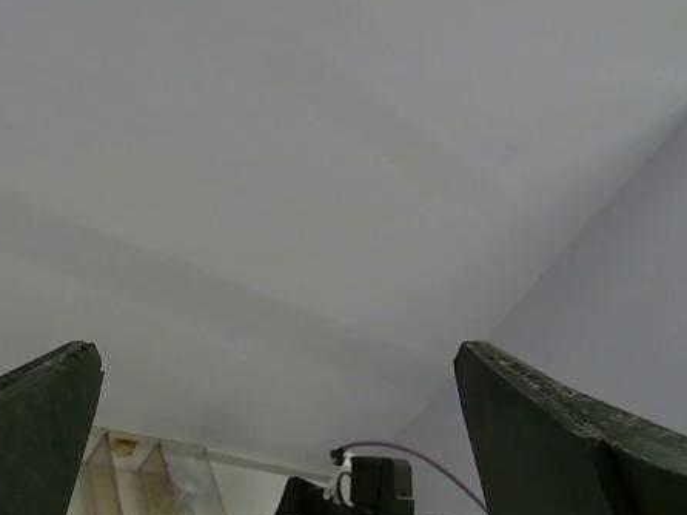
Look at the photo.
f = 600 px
Prompt: what's the real distance the surface at (587, 43) to the surface at (436, 494)
Report lengths in inches. No need to be exact. Tell me briefly.
Response: Best guess: 30 in.

Prompt: Estimate how far from the lens the surface at (470, 329) is. Report lengths in inches. No need to be exact. Tell me briefly.
Response: 43 in or so.

Prompt: What is the depth value of the surface at (261, 45) (inches)? No need to be exact. Tell me briefly.
Response: I'd say 27 in.

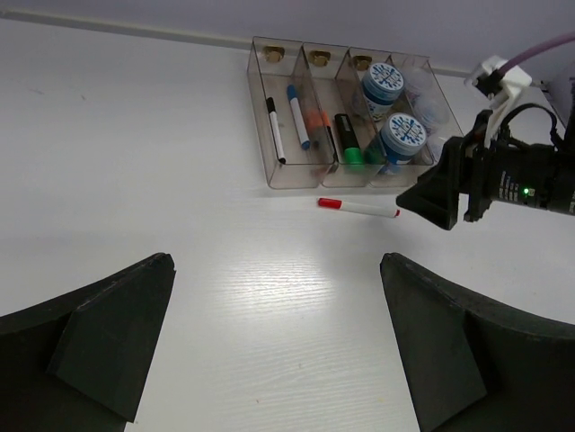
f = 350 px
Prompt: what's the real distance the surface at (43, 402) to the surface at (560, 314)
Report lengths in inches. No need to be exact. Tell me briefly.
Response: Best guess: 25 in.

Prompt: Estimate how far from the lens the surface at (222, 107) is. Report lengths in inches. No need to be exact. Tell me briefly.
Response: 21 in or so.

Prompt: What is the depth value of the surface at (528, 250) (inches)? No need to be exact. Tell me briefly.
Response: I'd say 22 in.

